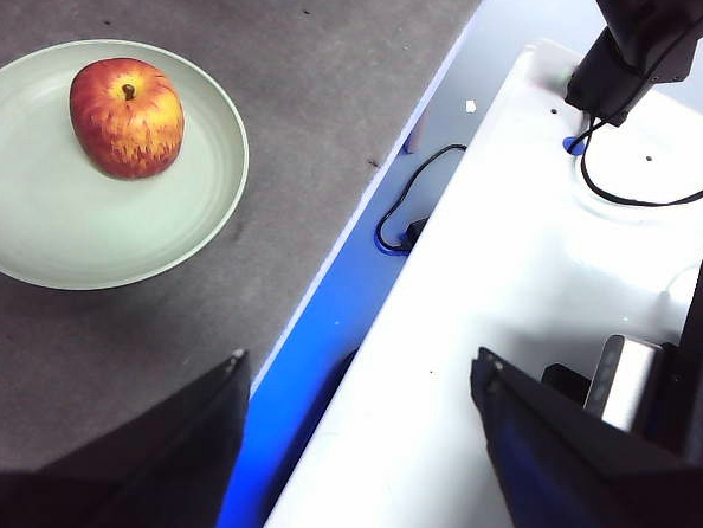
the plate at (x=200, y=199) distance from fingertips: 285 millimeters
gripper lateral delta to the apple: 150 millimeters left
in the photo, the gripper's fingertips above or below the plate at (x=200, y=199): below
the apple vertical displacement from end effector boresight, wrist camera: 36 millimeters up
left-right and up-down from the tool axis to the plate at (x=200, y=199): 116 millimeters left, 23 millimeters down
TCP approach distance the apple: 239 millimeters
